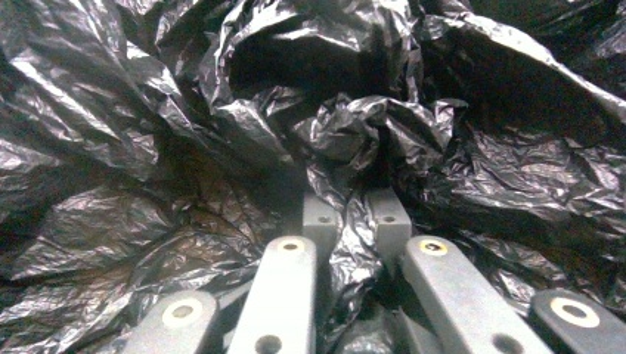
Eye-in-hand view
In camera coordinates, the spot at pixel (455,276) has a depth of 2.5 in.
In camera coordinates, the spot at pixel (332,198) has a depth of 3.8 in.
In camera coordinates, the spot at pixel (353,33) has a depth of 3.8 in.
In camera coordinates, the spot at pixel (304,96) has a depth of 4.3 in.
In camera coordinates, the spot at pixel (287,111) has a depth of 4.2 in.
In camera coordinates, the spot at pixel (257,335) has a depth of 2.0 in.
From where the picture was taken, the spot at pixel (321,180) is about 3.9 in away.
